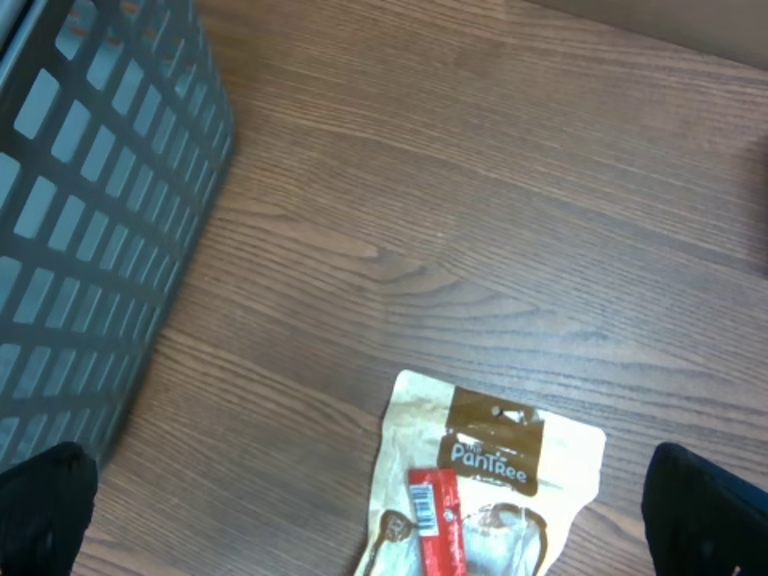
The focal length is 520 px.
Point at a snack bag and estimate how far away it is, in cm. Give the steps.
Position in the image: (488, 463)
Opposite edges: (374, 471), (579, 509)
Size in the image = sqrt((579 - 374)**2 + (509 - 471)**2) = 208 px
Physical size ~ 14.7 cm
Depth = focal length * physical size / size in the image = 520 * 14.7 / 208 = 36.8 cm
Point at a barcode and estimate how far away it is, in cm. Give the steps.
Position in the image: (420, 490)
Opposite edges: (421, 485), (427, 536)
Size in the image = sqrt((427 - 421)**2 + (536 - 485)**2) = 51 px
Physical size ~ 3.3 cm
Depth = focal length * physical size / size in the image = 520 * 3.3 / 51 = 33.6 cm
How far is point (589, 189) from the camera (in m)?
0.42
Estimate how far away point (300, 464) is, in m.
0.39
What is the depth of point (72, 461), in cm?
8.7
